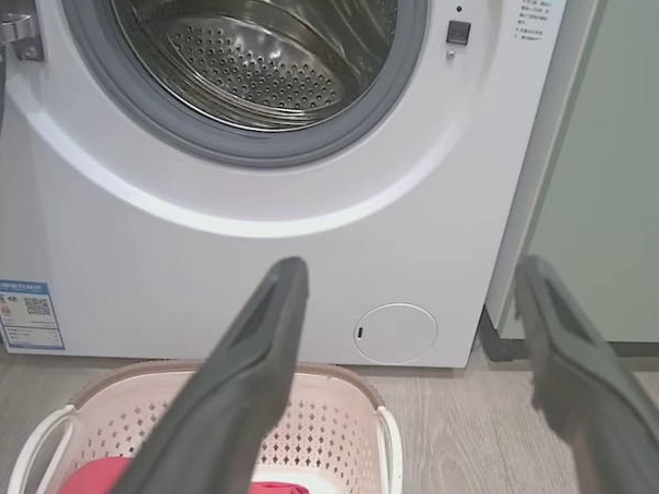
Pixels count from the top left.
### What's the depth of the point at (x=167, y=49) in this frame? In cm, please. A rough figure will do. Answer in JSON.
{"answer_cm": 54}

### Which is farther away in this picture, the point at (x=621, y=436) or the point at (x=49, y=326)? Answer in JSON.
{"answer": "point at (x=49, y=326)"}

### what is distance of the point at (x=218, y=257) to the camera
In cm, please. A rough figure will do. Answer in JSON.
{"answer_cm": 65}

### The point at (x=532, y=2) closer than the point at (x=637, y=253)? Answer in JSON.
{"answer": true}

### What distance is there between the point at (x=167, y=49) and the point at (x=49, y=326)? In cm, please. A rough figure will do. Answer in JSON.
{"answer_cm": 38}

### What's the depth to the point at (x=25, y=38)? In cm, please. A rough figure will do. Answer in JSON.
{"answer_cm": 52}

